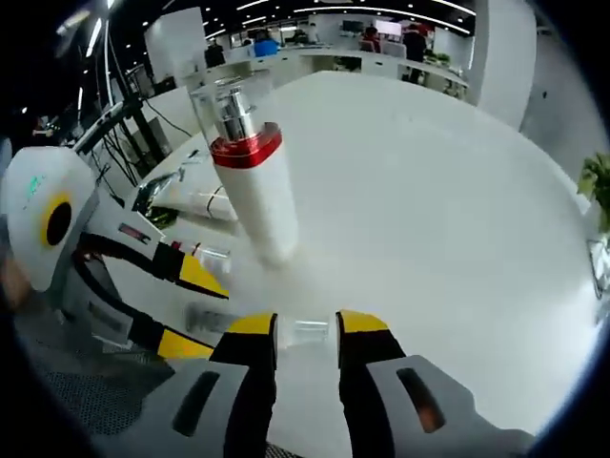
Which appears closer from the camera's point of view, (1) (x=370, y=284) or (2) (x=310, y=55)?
(1) (x=370, y=284)

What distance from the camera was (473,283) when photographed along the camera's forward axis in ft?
0.527

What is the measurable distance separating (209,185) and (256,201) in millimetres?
207

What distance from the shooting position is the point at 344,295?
6.89 inches

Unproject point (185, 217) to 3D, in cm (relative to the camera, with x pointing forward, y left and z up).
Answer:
(25.1, 17.3, 1.2)

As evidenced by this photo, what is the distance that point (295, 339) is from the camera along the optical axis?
15.3cm

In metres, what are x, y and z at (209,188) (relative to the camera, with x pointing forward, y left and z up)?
(0.282, 0.151, 0.057)

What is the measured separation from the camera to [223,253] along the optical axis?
0.607 ft

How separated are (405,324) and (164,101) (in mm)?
2218

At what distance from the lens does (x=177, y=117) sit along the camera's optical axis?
147.7 cm

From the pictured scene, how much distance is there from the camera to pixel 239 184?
115 mm

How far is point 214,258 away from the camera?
7.07 inches

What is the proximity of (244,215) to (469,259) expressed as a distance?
0.805 ft

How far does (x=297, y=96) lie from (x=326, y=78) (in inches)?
11.75

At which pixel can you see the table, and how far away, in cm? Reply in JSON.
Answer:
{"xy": [430, 191], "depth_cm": 24.6}

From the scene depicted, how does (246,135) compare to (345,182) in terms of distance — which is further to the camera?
(345,182)

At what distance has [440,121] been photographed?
404 mm

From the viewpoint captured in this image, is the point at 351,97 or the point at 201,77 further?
the point at 201,77
